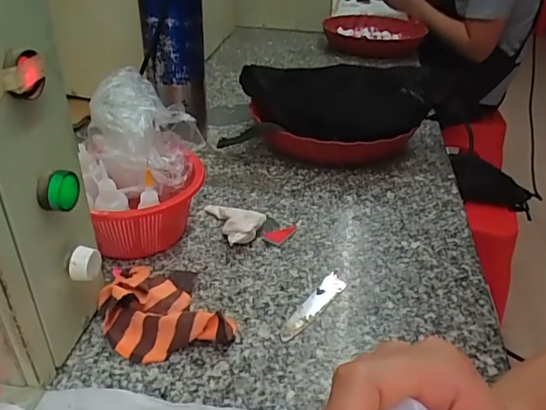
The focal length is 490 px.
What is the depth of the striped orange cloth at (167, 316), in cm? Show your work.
Edge pixels: (115, 268), (225, 344)
True size ≈ 11.5 cm
Apparent size = √((225 − 115)² + (344 − 268)²) = 134 px
Distance = focal length × true size / apparent size = 490 × 11.5 / 134 = 42.1 cm
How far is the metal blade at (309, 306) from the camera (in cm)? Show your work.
Edge pixels: (280, 338), (340, 278)
True size ≈ 7.7 cm
Apparent size = √((340 − 280)² + (338 − 278)²) = 85 px
Distance = focal length × true size / apparent size = 490 × 7.7 / 85 = 44.4 cm
